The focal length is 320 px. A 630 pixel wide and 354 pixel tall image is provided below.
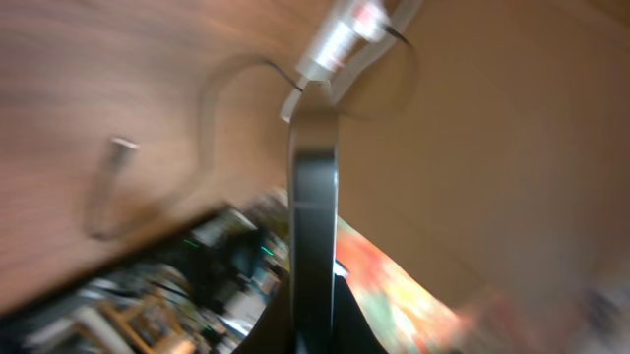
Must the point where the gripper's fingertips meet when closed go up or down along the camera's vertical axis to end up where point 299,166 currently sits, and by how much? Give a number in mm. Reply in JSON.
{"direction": "up", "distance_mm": 36}

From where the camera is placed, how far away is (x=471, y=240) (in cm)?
88.0

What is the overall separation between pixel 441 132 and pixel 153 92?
2.418ft

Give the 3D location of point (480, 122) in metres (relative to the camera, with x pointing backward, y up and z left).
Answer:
(-0.799, 0.141, -0.417)

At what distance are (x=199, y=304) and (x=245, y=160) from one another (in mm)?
249

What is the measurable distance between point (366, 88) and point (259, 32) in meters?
0.59

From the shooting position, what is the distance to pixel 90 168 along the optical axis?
29.1 cm

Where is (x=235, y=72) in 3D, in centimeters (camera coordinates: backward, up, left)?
(-37.0, 12.3, 9.2)

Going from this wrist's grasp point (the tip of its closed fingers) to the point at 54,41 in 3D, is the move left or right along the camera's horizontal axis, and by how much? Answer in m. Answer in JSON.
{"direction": "left", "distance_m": 0.161}

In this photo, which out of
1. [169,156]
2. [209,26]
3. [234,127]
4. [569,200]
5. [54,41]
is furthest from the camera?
[569,200]

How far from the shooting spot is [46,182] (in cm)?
26.3

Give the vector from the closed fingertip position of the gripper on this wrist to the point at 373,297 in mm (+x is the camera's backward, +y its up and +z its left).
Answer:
(-2570, -965, -489)

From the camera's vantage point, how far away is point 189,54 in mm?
293

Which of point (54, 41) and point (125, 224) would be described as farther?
point (125, 224)

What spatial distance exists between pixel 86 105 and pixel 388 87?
75.9 cm

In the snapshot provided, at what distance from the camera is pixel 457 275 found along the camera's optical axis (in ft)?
3.01

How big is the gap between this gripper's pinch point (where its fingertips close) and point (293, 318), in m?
0.03

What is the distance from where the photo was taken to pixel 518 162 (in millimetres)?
787

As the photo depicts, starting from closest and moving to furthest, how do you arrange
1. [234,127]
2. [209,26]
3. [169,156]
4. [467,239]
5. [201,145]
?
1. [209,26]
2. [169,156]
3. [201,145]
4. [234,127]
5. [467,239]

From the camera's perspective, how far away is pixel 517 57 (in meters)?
0.73

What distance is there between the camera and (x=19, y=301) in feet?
1.11

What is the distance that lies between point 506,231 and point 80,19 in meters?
0.94

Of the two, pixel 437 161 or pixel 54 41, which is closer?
pixel 54 41

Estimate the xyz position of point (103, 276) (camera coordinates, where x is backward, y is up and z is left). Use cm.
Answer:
(-43.2, -13.5, 28.9)

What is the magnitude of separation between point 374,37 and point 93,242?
18.36 inches

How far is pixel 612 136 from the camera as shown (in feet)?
2.28

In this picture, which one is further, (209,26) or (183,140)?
(183,140)
